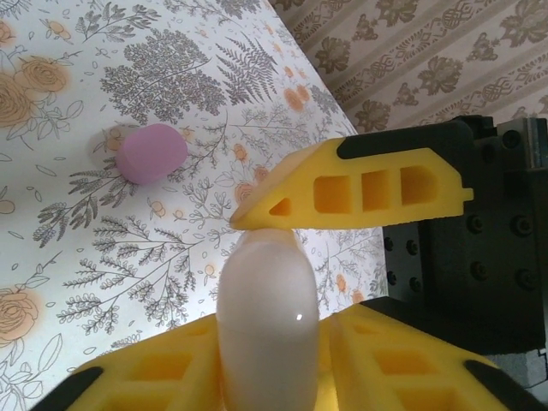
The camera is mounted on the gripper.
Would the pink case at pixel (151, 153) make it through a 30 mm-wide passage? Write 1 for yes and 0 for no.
0
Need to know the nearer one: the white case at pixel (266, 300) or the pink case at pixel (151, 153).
the white case
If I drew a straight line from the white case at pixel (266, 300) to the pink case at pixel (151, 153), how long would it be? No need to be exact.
229 mm
